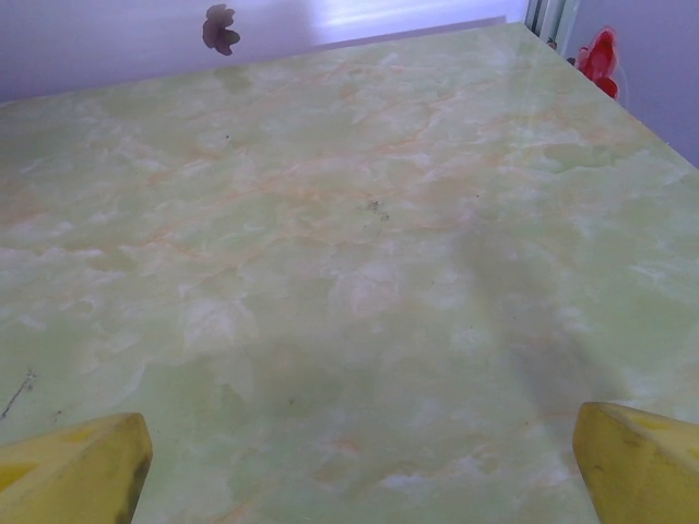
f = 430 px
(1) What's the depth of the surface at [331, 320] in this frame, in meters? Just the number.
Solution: 0.194
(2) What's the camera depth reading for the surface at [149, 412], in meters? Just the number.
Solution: 0.171
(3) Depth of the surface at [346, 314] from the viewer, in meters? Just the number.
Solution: 0.196
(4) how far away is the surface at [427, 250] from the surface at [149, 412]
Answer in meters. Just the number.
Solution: 0.146
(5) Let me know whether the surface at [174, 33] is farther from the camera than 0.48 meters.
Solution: No
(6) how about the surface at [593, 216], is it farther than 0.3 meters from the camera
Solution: No
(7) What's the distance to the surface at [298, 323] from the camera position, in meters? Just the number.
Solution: 0.195
